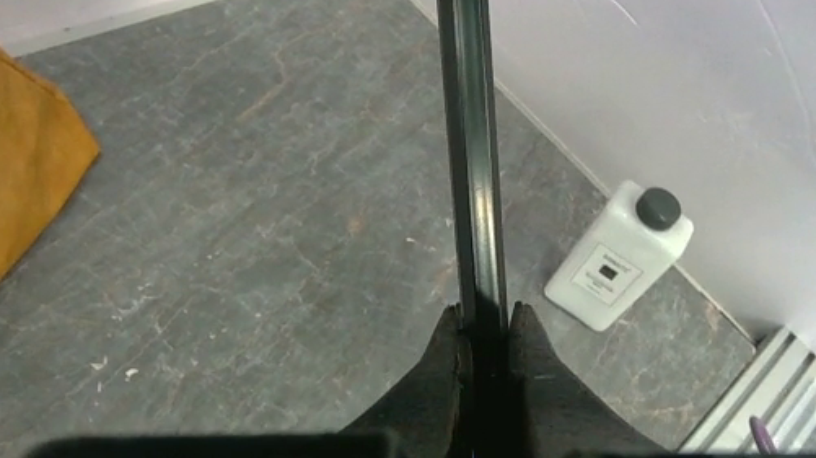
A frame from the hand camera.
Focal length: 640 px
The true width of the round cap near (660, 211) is 3.4 centimeters.
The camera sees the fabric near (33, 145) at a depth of 51.8 centimeters.
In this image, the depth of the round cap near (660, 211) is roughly 51.5 centimeters.
